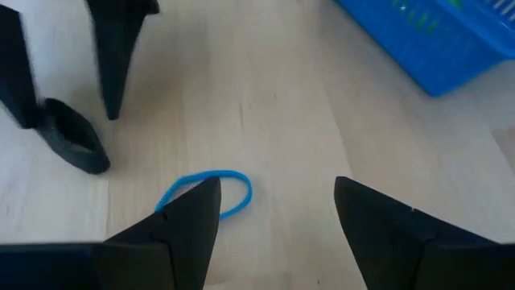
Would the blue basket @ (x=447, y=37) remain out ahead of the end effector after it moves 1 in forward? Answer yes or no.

yes

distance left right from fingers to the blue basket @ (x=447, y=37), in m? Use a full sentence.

Relative to the jaws, the side-to-side position of the blue basket @ (x=447, y=37) is 0.088 m right.

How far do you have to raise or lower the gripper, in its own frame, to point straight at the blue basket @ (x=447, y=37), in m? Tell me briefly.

You'd move 0.060 m up.

